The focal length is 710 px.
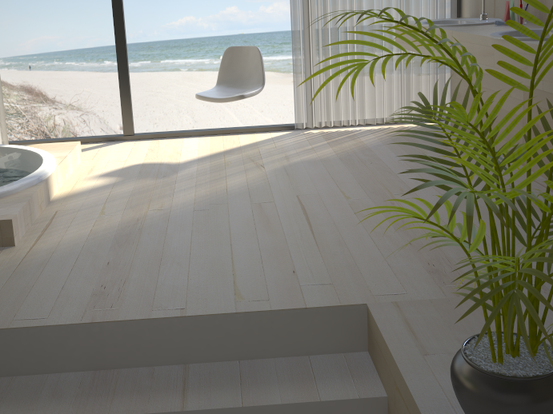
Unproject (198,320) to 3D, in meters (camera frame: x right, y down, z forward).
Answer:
(-0.26, 0.37, 2.40)

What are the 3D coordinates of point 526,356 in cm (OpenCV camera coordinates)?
(56, 33, 167)

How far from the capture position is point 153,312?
2.42m

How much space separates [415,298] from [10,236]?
1.76 metres

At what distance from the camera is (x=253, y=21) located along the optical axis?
14.9m

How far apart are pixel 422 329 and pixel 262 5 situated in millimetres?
13439

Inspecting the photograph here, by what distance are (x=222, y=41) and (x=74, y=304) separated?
43.1 feet

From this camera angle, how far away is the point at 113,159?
4628 mm

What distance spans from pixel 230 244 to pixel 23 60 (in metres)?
12.6

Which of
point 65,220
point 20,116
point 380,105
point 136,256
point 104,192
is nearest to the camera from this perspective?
point 136,256

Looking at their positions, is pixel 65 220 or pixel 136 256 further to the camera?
pixel 65 220

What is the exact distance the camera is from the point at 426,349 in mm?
2137

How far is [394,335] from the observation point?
2224 mm

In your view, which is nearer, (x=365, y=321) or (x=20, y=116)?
(x=365, y=321)

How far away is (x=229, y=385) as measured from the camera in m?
2.31

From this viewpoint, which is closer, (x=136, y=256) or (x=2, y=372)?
(x=2, y=372)

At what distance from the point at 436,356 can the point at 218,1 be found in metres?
13.7

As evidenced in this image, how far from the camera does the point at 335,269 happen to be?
272cm

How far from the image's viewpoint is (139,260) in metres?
2.89

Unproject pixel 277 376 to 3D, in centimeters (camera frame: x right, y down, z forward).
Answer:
(0, 54, 235)

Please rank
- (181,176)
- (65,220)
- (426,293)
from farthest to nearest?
(181,176) → (65,220) → (426,293)

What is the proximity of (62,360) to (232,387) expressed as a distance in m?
0.58

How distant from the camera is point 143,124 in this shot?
50.4ft
